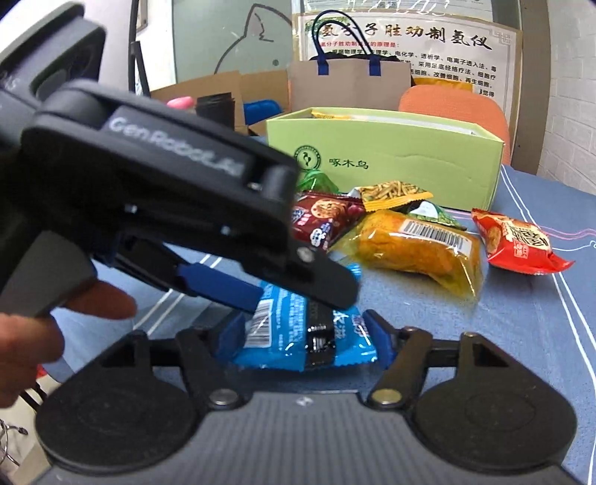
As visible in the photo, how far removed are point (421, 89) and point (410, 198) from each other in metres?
0.668

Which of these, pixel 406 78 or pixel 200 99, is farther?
pixel 406 78

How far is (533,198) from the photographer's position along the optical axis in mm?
325

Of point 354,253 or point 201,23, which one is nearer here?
point 354,253

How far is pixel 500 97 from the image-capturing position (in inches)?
31.09

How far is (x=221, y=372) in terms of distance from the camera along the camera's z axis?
65 mm

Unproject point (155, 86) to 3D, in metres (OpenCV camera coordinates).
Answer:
(-1.020, -1.089, 1.406)

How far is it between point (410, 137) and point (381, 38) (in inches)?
37.90

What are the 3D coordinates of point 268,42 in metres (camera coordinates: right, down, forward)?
(-0.192, -0.998, 1.053)

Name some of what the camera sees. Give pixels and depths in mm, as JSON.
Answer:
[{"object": "orange chair", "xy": [455, 108], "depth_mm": 651}]

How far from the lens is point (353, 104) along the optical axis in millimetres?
843

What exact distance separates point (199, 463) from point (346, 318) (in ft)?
0.356

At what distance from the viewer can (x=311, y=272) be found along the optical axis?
0.093 m

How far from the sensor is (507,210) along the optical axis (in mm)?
292

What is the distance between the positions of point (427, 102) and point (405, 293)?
2.395 ft

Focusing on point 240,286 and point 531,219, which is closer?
point 240,286

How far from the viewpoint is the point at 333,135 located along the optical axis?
0.973 ft

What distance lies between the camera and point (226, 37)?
109.3 centimetres
